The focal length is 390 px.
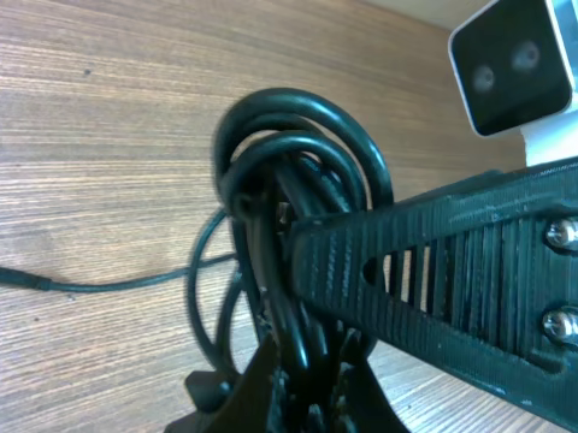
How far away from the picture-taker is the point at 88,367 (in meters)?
0.28

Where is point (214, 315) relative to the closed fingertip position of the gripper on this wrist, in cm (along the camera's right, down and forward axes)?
(-6.6, 4.9, 23.5)

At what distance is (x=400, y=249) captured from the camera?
8.7 cm

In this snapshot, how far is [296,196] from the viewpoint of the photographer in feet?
0.31

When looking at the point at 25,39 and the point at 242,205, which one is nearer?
the point at 242,205

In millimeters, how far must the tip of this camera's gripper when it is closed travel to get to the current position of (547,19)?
117

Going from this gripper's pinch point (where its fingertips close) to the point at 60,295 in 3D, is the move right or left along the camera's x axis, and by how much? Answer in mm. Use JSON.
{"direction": "left", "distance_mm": 162}

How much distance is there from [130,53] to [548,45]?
331mm

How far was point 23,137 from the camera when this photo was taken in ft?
0.95

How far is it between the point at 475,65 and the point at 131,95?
28.8cm

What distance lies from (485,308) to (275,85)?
1.246 feet

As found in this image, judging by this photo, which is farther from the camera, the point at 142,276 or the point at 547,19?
the point at 142,276

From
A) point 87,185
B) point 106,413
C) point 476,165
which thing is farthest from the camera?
point 476,165

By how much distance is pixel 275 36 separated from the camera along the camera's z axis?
1.443 ft

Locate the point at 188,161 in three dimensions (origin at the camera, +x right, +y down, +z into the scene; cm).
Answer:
(-8.8, -4.8, 35.1)

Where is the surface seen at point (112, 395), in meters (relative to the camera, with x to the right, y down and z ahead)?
(-0.123, 0.126, 0.279)

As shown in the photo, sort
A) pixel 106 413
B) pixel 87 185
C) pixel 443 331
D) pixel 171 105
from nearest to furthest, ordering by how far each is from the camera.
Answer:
pixel 443 331
pixel 106 413
pixel 87 185
pixel 171 105

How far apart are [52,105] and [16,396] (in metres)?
0.20

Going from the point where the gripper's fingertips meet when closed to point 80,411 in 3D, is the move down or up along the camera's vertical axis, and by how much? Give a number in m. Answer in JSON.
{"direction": "down", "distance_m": 0.097}

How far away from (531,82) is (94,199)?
29.2 centimetres

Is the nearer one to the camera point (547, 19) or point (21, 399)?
point (547, 19)

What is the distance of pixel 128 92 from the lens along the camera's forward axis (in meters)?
0.34

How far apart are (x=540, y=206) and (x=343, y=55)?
0.46m

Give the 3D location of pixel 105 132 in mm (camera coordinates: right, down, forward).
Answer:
(-146, -67, 319)

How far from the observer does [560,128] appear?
0.12 metres

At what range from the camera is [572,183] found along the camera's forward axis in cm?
8.1

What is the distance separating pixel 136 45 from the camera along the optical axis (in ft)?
1.15
